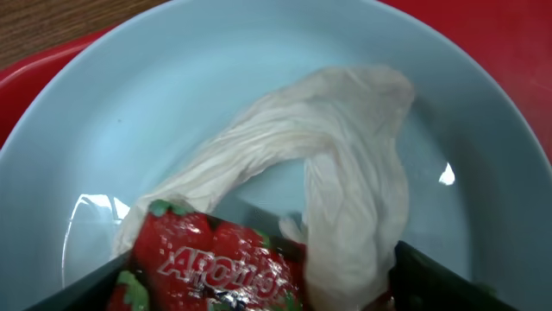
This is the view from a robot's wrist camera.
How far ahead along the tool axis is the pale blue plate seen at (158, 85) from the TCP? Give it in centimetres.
2.8 centimetres.
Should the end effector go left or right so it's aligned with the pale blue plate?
Left.
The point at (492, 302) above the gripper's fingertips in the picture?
No.
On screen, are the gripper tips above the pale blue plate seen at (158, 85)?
No.
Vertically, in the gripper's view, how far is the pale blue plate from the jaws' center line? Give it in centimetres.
Up 5.1 centimetres.
